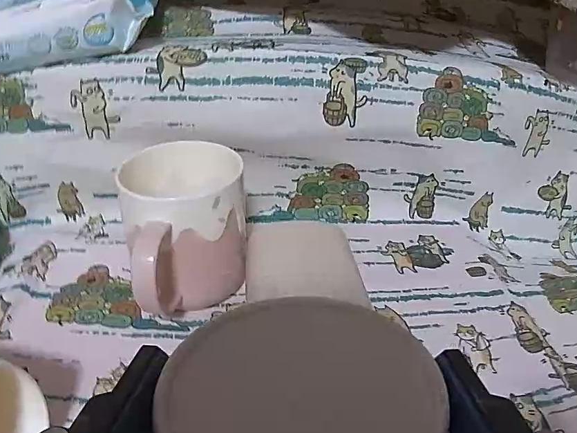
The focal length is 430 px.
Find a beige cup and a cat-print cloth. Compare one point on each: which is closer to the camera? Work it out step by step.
Beige cup: at (307, 263), depth ≈ 22.9 cm
Cat-print cloth: at (542, 277), depth ≈ 34.1 cm
Compare the depths: 22.9 < 34.1
Closer to the camera: beige cup
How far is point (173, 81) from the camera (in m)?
0.295
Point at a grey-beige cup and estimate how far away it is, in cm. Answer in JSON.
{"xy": [300, 422], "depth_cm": 8.9}
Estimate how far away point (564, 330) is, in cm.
28.1
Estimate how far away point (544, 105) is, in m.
0.335
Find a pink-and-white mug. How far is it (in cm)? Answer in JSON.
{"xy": [182, 236], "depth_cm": 24.1}
